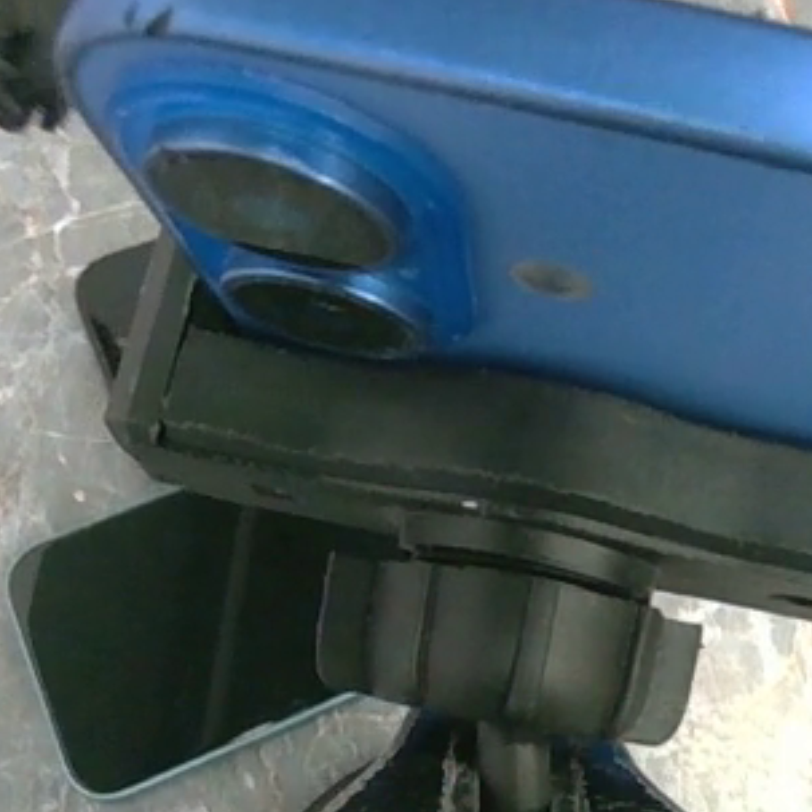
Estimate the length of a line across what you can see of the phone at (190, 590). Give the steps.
Real span ≈ 6.9 cm
Edges: (158, 502), (247, 746)
Span in pixels = √((247 - 158)² + (746 - 502)²) = 260 px
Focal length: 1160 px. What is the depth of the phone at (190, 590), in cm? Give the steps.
Distance from the camera = focal length × real span / span in pixels = 1160 × 6.9 / 260 = 30.8 cm
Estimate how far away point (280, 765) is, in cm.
28.9
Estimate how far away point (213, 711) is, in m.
0.285
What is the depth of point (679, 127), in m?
0.058
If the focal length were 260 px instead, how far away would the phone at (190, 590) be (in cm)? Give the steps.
Distance from the camera = focal length × real span / span in pixels = 260 × 6.9 / 260 = 6.9 cm
